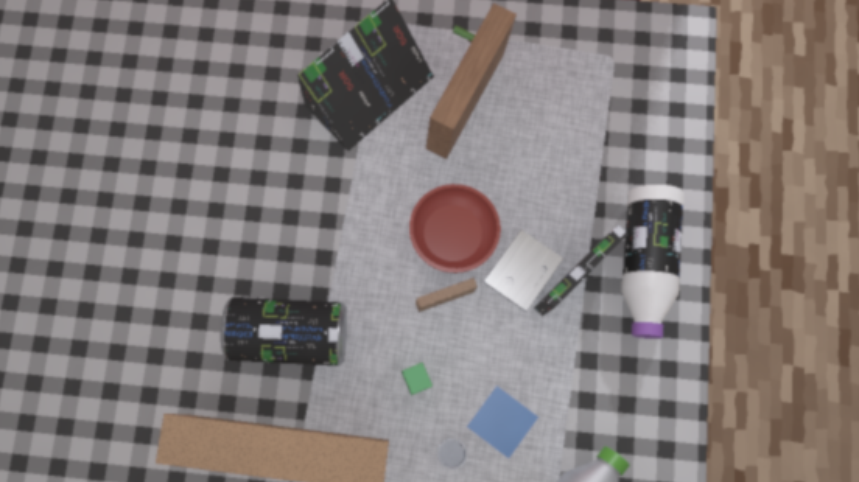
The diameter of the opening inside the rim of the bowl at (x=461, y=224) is 89 mm.
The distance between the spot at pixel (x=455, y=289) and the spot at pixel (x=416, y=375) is 97 mm.
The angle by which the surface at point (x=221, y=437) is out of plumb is 90 deg.
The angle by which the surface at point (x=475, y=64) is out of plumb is 89 deg.
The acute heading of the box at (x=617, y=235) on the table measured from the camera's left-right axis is 45 deg.
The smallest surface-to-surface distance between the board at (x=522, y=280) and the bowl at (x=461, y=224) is 15 mm.
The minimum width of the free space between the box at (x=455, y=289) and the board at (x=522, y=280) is 13 mm.
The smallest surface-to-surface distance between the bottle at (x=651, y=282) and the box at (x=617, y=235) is 7 mm.
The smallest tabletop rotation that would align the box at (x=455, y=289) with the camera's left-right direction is 21 deg.
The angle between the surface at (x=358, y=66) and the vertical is 45 deg.
